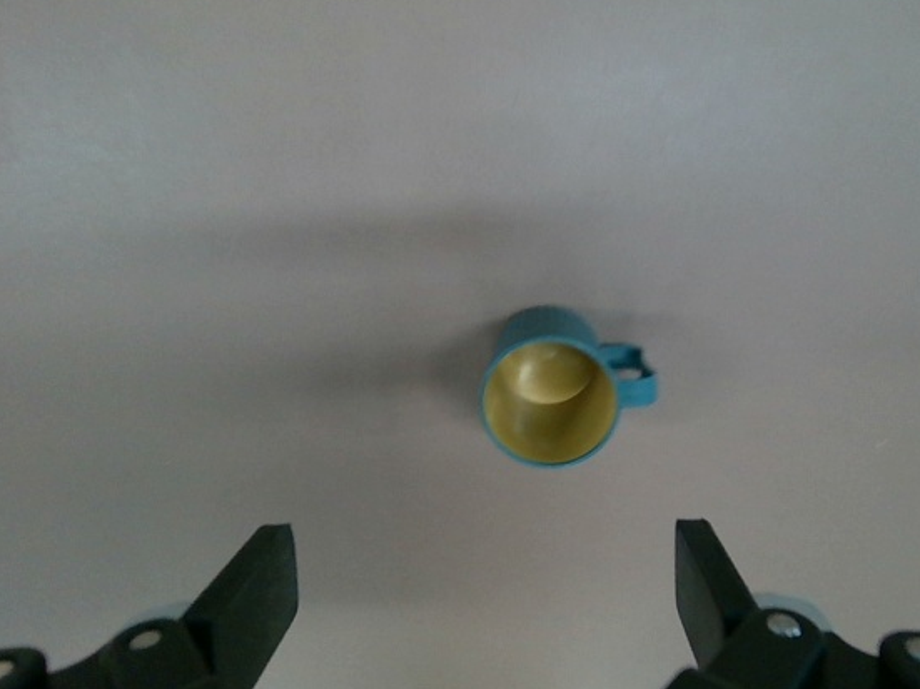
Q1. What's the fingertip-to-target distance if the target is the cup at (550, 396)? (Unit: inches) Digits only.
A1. 12.1

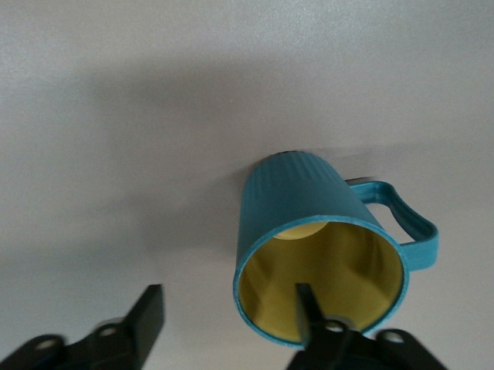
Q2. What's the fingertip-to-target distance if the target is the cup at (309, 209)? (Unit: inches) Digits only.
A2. 2.7

